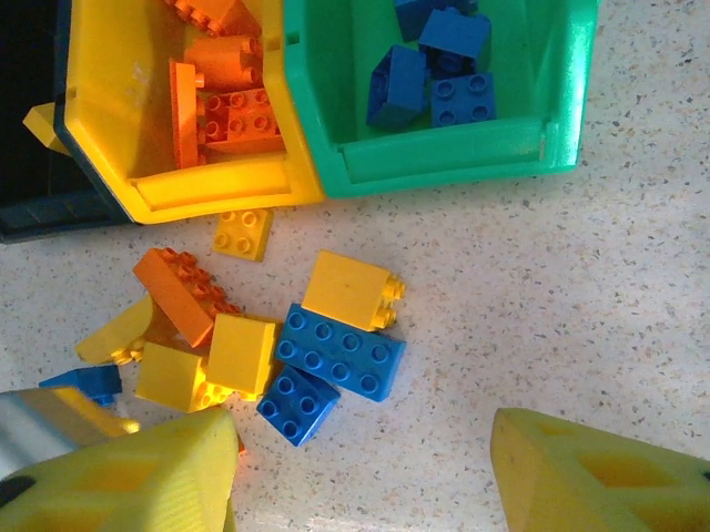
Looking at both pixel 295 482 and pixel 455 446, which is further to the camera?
pixel 295 482

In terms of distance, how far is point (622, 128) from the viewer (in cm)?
21.7

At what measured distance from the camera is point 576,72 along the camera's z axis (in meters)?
0.17

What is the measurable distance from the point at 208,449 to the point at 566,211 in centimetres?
20.5

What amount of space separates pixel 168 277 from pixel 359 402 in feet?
0.43

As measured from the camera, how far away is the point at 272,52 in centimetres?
18.7

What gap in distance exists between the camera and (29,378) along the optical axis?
311 mm

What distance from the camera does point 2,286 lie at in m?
0.33

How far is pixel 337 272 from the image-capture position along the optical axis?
218 millimetres

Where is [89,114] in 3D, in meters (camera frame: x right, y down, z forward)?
(-0.137, -0.080, 0.220)

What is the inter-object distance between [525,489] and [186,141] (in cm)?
24.2

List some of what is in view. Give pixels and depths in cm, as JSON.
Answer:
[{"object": "yellow bin", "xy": [105, 100], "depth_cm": 23.1}]

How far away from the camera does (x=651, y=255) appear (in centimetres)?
20.7

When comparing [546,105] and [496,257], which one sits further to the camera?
[496,257]

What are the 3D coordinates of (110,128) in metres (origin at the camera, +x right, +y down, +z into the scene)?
(-0.133, -0.077, 0.232)

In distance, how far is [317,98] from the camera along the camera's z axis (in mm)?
191

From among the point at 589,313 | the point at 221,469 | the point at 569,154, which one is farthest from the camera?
the point at 589,313

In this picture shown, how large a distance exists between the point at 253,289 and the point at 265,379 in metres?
0.06
